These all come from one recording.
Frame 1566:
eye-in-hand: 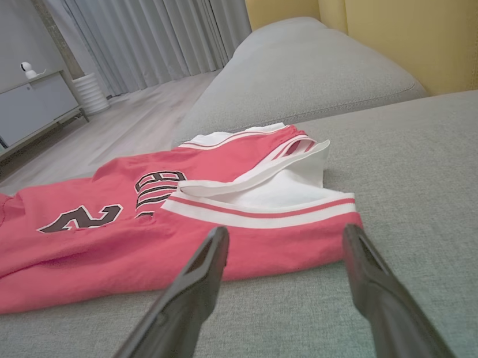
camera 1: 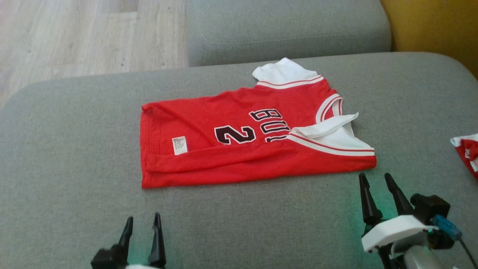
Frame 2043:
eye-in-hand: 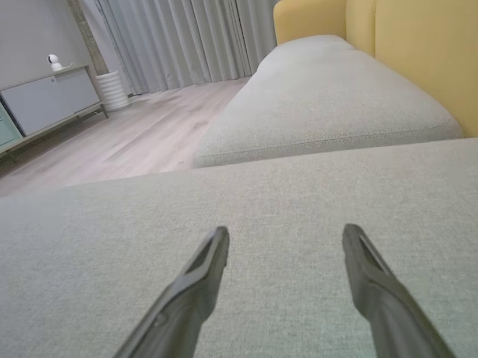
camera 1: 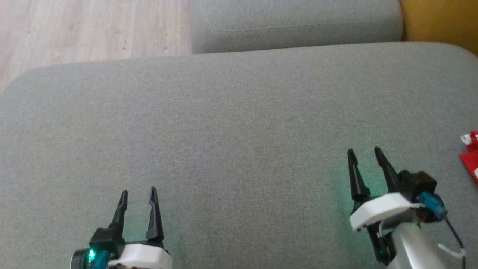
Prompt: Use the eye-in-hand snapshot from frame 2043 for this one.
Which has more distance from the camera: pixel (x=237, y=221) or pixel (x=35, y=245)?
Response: Pixel (x=35, y=245).

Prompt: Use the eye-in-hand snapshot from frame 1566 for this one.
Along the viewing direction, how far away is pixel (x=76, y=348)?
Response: 7.1 inches.

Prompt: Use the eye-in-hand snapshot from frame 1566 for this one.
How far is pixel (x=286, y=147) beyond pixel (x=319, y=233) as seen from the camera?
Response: 4.3 inches.

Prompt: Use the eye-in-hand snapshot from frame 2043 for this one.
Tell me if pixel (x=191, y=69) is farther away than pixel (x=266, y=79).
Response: Yes.

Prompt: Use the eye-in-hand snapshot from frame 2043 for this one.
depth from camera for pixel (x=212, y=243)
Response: 3.8 inches.

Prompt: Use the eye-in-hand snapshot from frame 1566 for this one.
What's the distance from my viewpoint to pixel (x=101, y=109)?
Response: 129.0 inches.

